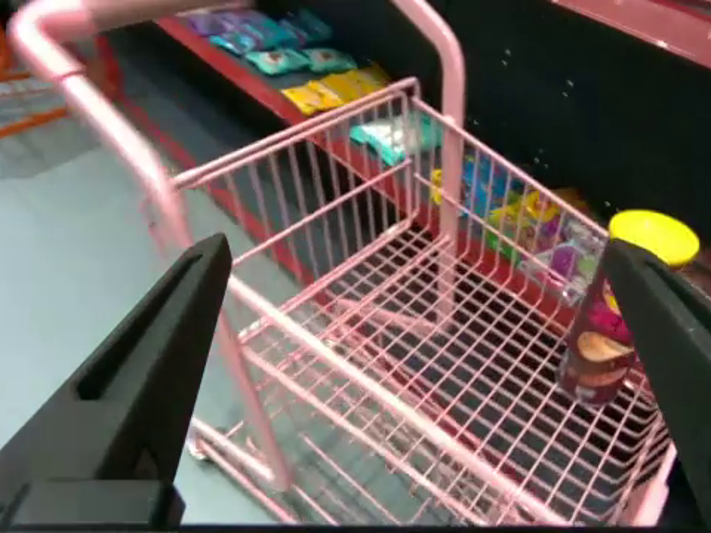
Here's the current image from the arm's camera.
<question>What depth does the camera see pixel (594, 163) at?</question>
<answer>87.9 centimeters</answer>
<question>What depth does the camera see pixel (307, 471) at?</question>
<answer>97.8 centimeters</answer>
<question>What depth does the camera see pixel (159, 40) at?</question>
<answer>194.5 centimeters</answer>
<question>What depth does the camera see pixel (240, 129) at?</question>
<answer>160.6 centimeters</answer>
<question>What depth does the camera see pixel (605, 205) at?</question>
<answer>90.0 centimeters</answer>
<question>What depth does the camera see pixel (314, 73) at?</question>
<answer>112.2 centimeters</answer>
